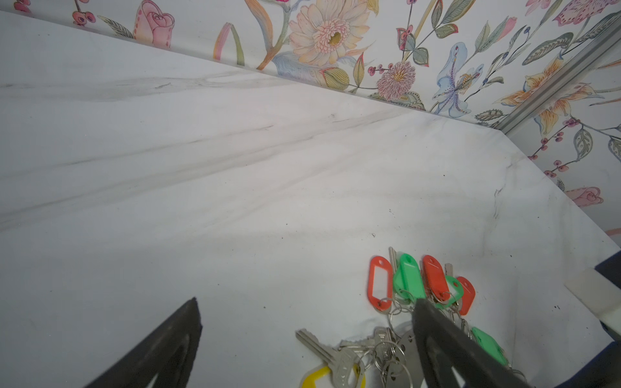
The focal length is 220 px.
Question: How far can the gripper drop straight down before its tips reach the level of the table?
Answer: 80 mm

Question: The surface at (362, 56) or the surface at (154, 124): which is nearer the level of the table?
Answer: the surface at (154, 124)

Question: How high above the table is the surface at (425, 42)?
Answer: 108 mm

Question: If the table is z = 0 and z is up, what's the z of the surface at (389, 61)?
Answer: 58 mm

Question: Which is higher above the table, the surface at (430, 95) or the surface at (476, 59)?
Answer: the surface at (476, 59)

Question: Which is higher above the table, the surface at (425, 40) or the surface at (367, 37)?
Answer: the surface at (425, 40)

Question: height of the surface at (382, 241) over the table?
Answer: 0 mm

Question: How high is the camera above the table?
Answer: 179 mm

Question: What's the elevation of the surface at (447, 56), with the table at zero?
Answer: 100 mm

